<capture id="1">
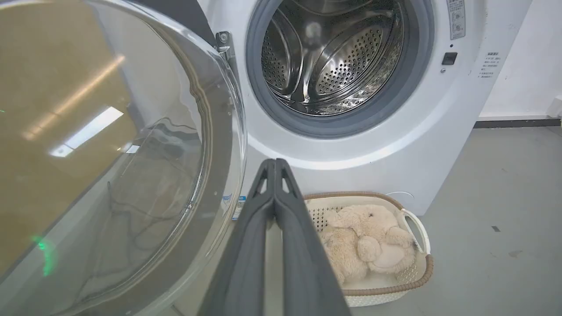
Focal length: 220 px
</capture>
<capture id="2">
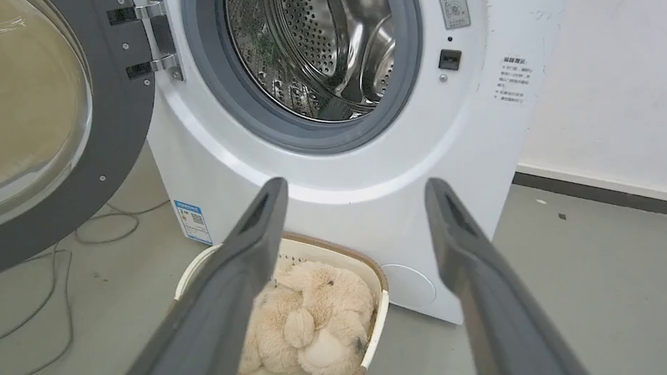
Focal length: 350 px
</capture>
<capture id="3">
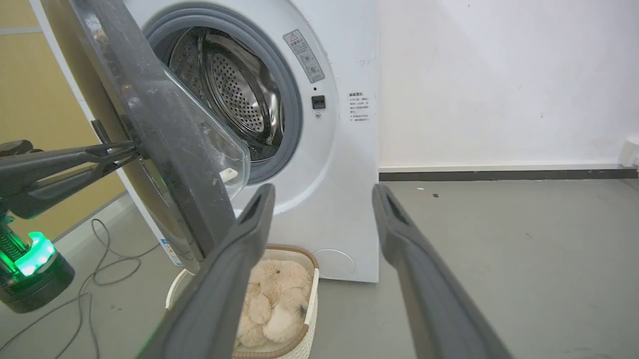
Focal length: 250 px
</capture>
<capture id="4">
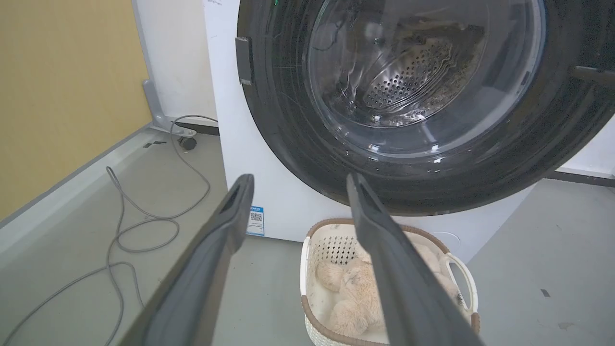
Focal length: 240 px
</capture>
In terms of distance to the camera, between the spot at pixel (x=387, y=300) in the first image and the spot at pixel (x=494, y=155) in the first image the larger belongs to the spot at pixel (x=494, y=155) in the first image.
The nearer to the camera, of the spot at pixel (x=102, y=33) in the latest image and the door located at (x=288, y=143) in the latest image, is the door located at (x=288, y=143) in the latest image.
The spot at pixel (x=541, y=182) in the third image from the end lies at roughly 0.911 metres from the camera.
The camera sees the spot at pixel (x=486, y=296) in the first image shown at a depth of 0.479 metres.
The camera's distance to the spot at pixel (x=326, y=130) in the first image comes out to 0.492 metres.
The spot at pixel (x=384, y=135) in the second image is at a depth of 0.465 metres.
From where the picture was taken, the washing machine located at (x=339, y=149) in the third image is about 0.434 metres away.
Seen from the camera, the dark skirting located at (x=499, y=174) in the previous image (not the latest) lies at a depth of 0.918 metres.
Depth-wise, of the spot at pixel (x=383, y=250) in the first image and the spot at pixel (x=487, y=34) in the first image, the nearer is the spot at pixel (x=487, y=34) in the first image.
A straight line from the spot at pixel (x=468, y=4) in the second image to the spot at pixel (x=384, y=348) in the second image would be 0.548 metres long.
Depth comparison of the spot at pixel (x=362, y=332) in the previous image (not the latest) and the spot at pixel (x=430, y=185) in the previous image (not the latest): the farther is the spot at pixel (x=430, y=185) in the previous image (not the latest).
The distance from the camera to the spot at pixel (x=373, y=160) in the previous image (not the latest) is 0.430 metres.
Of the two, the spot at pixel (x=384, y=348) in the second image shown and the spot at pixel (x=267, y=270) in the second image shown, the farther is the spot at pixel (x=384, y=348) in the second image shown.
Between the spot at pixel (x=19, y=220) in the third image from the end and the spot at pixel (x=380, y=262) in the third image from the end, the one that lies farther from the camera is the spot at pixel (x=380, y=262) in the third image from the end.
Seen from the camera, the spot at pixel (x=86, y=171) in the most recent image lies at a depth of 0.760 metres.
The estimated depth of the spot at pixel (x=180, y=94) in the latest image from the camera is 0.998 metres.
